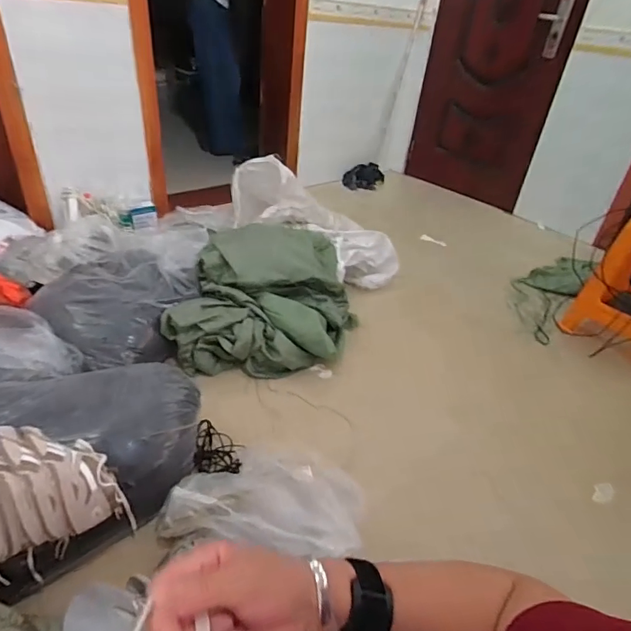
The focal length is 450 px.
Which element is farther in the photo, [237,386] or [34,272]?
[34,272]

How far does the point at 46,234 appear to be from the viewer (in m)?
1.700

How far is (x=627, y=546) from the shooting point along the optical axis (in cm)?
110.4

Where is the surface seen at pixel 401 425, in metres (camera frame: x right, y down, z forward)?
(0.342, 0.437, 1.772)

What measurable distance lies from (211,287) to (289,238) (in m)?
0.345

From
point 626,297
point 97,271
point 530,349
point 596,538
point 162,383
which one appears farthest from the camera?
point 530,349

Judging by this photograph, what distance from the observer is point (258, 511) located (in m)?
0.896

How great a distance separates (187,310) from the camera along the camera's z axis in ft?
4.217

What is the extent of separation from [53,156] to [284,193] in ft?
3.266

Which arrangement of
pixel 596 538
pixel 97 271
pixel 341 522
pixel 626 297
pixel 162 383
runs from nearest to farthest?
pixel 341 522 < pixel 162 383 < pixel 596 538 < pixel 97 271 < pixel 626 297

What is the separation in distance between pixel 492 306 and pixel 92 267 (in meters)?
1.518

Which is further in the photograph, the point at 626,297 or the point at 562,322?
the point at 562,322

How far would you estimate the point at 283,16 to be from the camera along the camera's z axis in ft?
6.877

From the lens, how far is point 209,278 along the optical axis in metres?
1.419

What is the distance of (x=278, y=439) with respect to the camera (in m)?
1.168

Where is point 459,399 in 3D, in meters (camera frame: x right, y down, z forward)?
(0.520, 0.304, 1.611)

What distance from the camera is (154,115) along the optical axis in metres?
1.914

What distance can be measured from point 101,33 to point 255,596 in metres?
2.026

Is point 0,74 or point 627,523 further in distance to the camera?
point 0,74

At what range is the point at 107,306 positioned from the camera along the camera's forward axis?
48.75 inches

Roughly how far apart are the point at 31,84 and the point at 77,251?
692 millimetres

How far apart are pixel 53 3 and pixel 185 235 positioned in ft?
3.391

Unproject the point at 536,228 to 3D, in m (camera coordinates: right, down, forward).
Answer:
(1.118, -0.440, 2.252)
